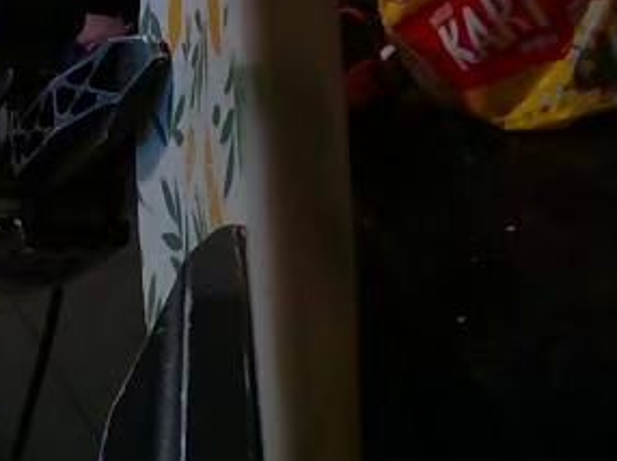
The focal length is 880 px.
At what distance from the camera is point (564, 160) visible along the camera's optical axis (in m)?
0.42

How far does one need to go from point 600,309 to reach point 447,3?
212mm

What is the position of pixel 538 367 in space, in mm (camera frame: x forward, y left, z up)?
(293, -71, -42)

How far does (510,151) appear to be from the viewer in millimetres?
448

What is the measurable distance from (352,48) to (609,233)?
0.740ft

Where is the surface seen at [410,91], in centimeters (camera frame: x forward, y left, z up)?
(55.9, -6.4, 8.9)

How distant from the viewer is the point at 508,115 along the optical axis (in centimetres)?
46.4

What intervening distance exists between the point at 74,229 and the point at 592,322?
168 millimetres

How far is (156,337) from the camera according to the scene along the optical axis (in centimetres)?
7.6

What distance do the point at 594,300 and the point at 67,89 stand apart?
0.19 m

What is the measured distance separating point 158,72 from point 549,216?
217 millimetres

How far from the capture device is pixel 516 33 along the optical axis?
1.437ft

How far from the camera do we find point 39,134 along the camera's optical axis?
242 millimetres

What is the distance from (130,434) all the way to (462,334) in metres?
0.27

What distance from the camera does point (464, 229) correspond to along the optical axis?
402 mm

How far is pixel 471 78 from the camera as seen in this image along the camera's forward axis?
46.3 centimetres

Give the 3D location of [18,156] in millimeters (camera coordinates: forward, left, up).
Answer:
(250, 86, 22)

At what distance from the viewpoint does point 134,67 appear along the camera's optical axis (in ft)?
0.71
